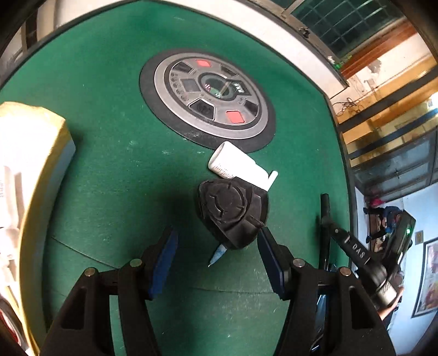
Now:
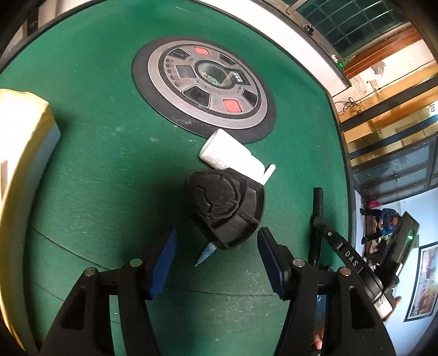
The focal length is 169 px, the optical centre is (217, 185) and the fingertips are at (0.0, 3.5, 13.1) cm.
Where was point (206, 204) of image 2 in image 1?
[217, 210]
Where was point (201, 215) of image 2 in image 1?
[213, 220]
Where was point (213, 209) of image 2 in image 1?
[223, 215]
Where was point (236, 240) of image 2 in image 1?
[245, 241]
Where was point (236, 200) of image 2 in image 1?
[243, 205]
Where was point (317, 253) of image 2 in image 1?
[327, 249]
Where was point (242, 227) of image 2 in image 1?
[249, 229]
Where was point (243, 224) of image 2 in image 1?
[250, 227]
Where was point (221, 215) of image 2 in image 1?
[230, 220]
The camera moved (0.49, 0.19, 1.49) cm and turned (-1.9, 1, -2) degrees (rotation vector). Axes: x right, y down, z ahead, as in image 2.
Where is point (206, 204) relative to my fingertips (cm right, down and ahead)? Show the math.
Same point in image 1: (217, 210)
Lens distortion: small
With the camera's turn undone = (217, 210) rotated by (1.9, -1, 2) degrees = (213, 204)
Disparity in x = 213 - 206 = 7 px, too small to triangulate
Depth ~ 12.0 cm
Right of the camera = (x - centre x) * depth / focal length = (206 - 217) * 12.0 / 169 = -0.8 cm
Down from the camera = (y - centre y) * depth / focal length = (204 - 185) * 12.0 / 169 = 1.3 cm
Offset = (right, down, depth) - fingertips = (-0.8, 1.3, 12.0) - (0.0, 3.5, 13.1) = (-0.8, -2.2, -1.1) cm
Between the fingers? no
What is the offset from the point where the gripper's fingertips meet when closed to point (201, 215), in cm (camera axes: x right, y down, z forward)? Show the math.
Same point in image 1: (213, 220)
Lens distortion: small
With the camera's turn undone = (213, 220) rotated by (1.9, -1, 2) degrees = (209, 214)
Disparity in x = 209 - 201 = 8 px, too small to triangulate
Depth ~ 11.8 cm
Right of the camera = (x - centre x) * depth / focal length = (201 - 217) * 11.8 / 169 = -1.1 cm
Down from the camera = (y - centre y) * depth / focal length = (215 - 185) * 11.8 / 169 = 2.1 cm
Offset = (right, down, depth) - fingertips = (-1.1, 2.1, 11.8) - (0.0, 3.5, 13.1) = (-1.1, -1.4, -1.3) cm
Between the fingers? maybe
